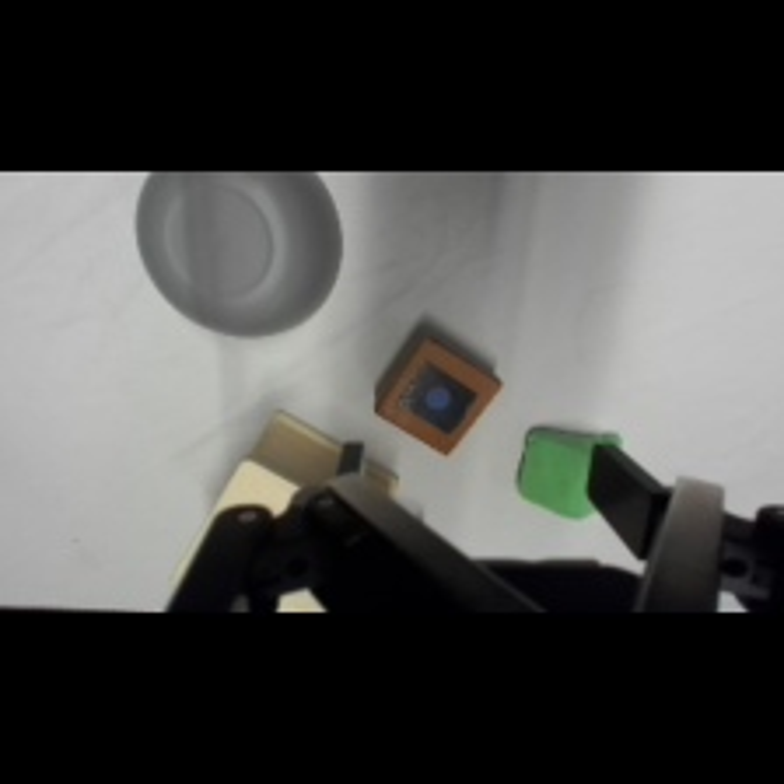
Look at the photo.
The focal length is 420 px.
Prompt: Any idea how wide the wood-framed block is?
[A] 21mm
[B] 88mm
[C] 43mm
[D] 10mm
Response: [B] 88mm

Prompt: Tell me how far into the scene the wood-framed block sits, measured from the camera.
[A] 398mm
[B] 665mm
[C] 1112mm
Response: [A] 398mm

